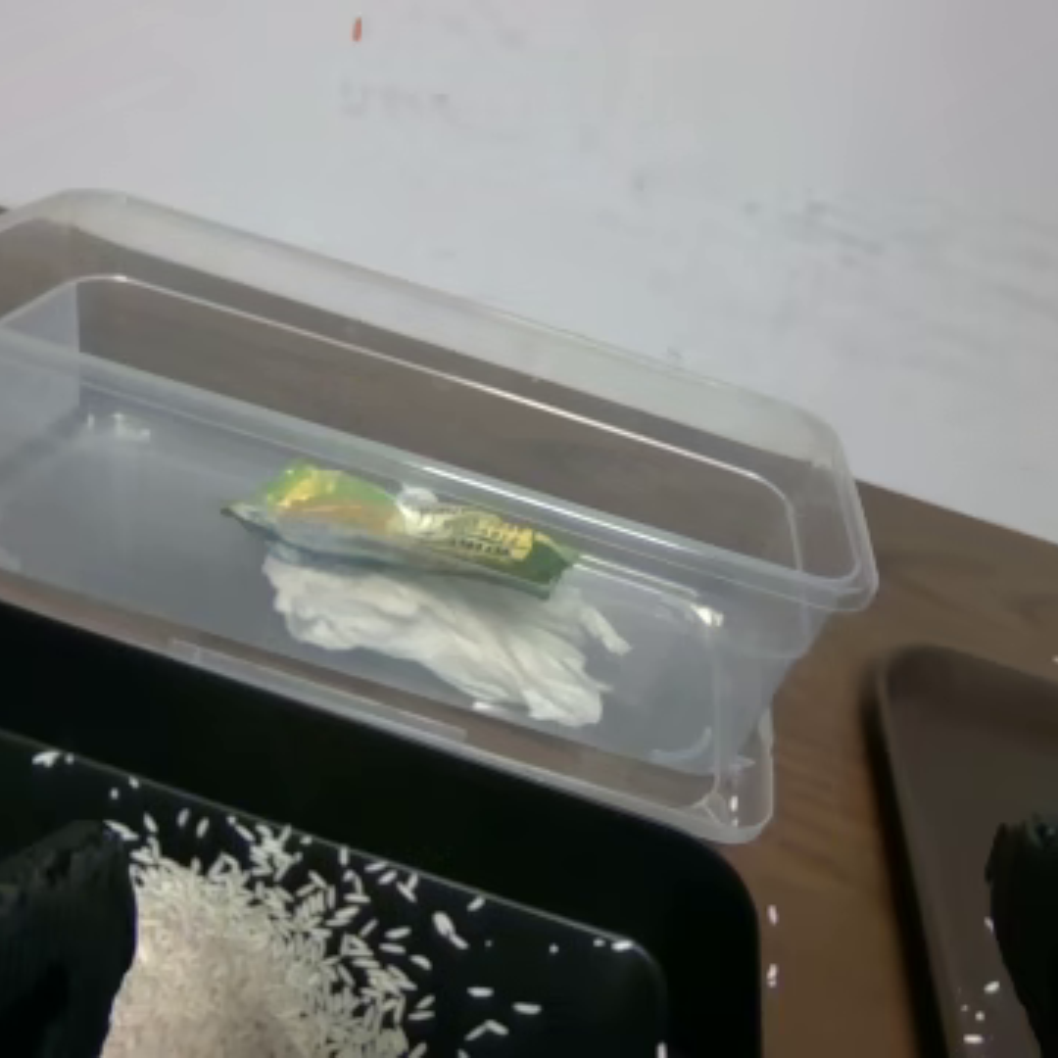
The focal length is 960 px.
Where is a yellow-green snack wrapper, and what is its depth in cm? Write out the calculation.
Location: (318, 509)
Opposite edges: (258, 494), (563, 570)
Span in pixels = sqrt((563 - 258)**2 + (570 - 494)**2) = 314 px
Actual span ~ 10.0 cm
Depth = focal length * actual span / span in pixels = 960 * 10.0 / 314 = 30.6 cm
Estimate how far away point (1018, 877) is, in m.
0.089
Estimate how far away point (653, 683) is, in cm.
31.9
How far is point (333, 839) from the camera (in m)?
0.284
